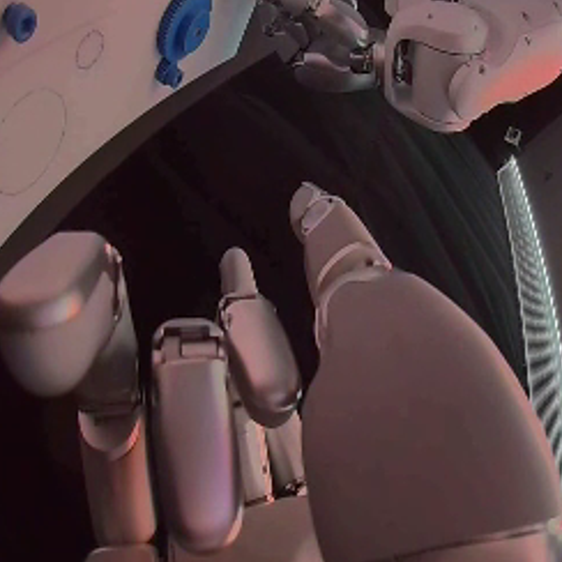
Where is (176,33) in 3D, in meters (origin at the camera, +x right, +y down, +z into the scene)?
(-0.093, -0.168, 0.230)

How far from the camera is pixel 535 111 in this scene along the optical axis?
1996mm

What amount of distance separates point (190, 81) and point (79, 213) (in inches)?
7.00

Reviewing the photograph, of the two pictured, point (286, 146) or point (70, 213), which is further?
point (286, 146)

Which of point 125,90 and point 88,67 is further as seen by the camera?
point 125,90

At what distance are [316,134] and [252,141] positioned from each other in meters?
0.283

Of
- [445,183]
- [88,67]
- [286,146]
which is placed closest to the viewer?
[88,67]

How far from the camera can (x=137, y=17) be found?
0.625 feet

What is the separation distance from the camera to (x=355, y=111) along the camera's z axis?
3.907ft

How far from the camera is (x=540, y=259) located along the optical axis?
4.868ft

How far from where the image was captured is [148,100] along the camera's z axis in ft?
0.916

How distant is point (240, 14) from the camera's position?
12.98 inches

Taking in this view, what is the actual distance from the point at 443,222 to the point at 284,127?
80.6 cm

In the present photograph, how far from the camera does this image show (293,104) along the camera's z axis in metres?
0.942

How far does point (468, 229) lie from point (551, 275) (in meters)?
0.629

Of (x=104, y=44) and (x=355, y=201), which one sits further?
(x=355, y=201)

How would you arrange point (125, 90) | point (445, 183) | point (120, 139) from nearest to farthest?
1. point (125, 90)
2. point (120, 139)
3. point (445, 183)

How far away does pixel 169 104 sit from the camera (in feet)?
1.124

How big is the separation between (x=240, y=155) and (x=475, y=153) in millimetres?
2417

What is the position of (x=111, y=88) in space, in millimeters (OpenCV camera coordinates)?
(-139, -124, 217)

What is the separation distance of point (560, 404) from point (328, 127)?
1.387 metres

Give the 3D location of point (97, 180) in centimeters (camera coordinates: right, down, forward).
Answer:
(-19.5, -8.7, 29.7)

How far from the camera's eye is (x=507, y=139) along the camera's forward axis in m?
2.202
